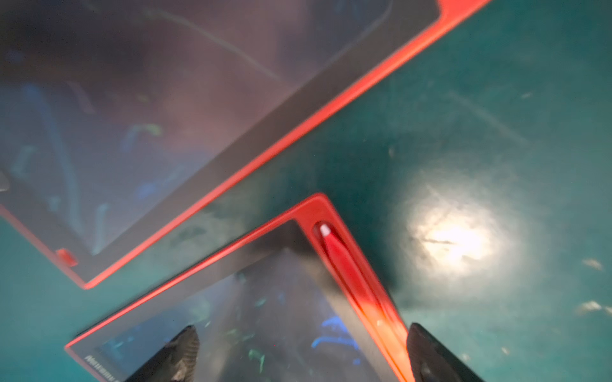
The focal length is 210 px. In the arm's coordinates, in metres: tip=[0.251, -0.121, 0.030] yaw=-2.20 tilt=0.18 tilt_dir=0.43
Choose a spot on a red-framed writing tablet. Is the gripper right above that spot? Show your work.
Red-framed writing tablet: pixel (212, 265)
Where the gripper would land: (306, 305)
Offset right in the picture ≈ -0.048 m
Offset up in the picture ≈ 0.017 m
Picture right, in the arm's axes = (cos(yaw), sin(yaw)) = (cos(-2.20), sin(-2.20)) = (-0.589, -0.808)
Picture up, in the arm's axes = (-sin(yaw), cos(yaw)) = (0.808, -0.589)
Move = offset right × picture right + offset up × picture up = -0.048 × (-0.589, -0.808) + 0.017 × (0.808, -0.589) = (0.042, 0.029) m
Goal = tip + move = (0.251, -0.121) + (0.042, 0.029) = (0.293, -0.092) m
Length of the move = √(0.042² + 0.029²) = 0.051 m
Lined up (within 0.02 m)? 0.051 ≥ 0.02, so no
